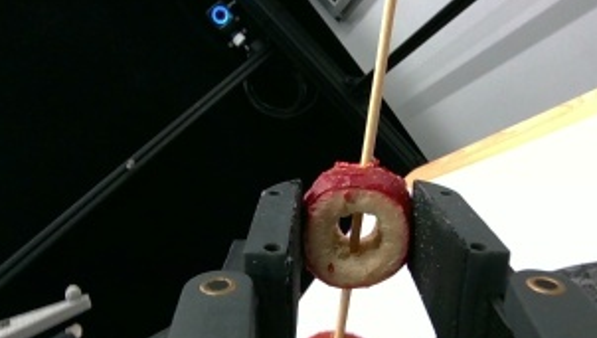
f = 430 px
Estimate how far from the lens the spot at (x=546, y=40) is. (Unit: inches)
58.6 inches
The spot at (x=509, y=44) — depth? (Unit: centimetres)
157.3 centimetres
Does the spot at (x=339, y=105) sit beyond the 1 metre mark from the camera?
yes
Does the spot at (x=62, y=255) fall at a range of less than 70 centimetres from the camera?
no
